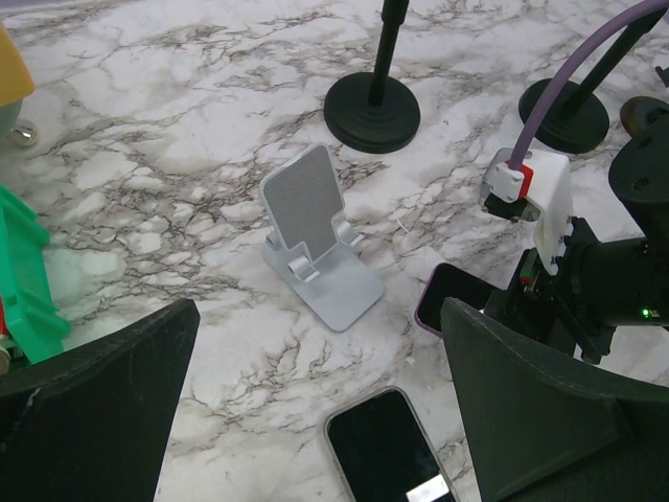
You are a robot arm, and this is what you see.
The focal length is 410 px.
Which is the far one, the spot at (164,173) or the spot at (561,328)?

spot at (164,173)

How far is the spot at (439,433) from where the picture was taken in meters? Round it.

0.34

how far between the spot at (484,149) and the spot at (164,173)
I need it in meters. Round it.

0.36

Depth to the spot at (307,19), please. I need it in meters. Round it.

0.54

